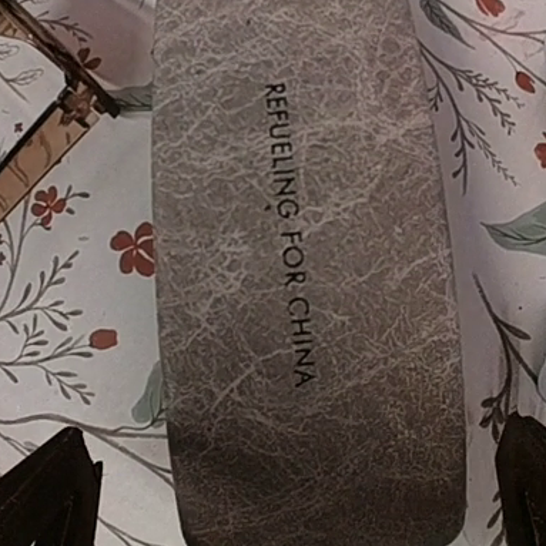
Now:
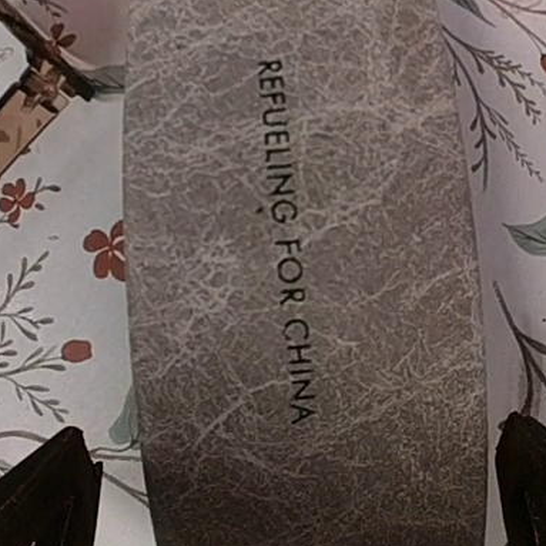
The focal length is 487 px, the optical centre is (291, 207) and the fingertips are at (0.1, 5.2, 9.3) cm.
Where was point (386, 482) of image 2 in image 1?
[376, 439]
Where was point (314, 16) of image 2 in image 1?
[311, 45]
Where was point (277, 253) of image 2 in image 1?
[282, 242]
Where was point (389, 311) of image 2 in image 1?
[376, 290]
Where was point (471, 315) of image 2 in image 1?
[445, 294]
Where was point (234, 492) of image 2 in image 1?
[246, 449]
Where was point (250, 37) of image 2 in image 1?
[258, 64]
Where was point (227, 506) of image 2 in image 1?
[240, 462]
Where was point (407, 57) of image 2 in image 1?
[389, 80]
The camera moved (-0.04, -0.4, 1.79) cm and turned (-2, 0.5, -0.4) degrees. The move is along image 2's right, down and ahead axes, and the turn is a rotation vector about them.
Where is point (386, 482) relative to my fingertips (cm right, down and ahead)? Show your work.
In image 1: (376, 439)
Lens distortion: too large to triangulate
Estimated depth ≈ 7.6 cm
Right of the camera ≈ 1.7 cm
Down from the camera ≈ 4.9 cm
Offset = (right, down, depth) − fingertips = (1.7, 4.9, 7.6) − (0.1, 5.2, 9.3) = (1.6, -0.3, -1.7) cm
Is that point where the fingertips would close? maybe
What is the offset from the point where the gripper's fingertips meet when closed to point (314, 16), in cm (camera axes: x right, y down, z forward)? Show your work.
In image 1: (311, 45)
Lens distortion: too large to triangulate
Estimated depth ≈ 9.0 cm
Right of the camera ≈ 0.4 cm
Down from the camera ≈ -3.7 cm
Offset = (right, down, depth) − fingertips = (0.4, -3.7, 9.0) − (0.1, 5.2, 9.3) = (0.3, -8.9, -0.3) cm
Is that point where the fingertips would close? no
